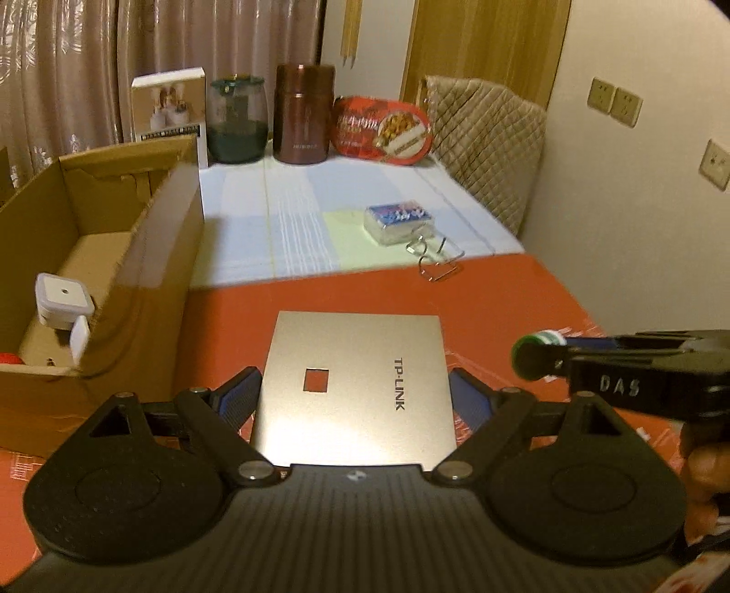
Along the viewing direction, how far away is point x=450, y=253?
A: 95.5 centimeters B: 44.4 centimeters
B
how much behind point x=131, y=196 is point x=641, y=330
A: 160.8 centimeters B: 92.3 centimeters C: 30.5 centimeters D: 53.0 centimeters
C
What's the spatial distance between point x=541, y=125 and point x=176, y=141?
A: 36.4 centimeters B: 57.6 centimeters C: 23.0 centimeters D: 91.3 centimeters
D
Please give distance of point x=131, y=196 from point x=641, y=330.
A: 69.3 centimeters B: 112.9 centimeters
B
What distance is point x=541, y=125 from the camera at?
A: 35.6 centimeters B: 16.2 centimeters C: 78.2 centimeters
C
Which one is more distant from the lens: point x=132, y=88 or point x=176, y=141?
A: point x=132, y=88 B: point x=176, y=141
A
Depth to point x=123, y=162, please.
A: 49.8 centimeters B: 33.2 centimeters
B
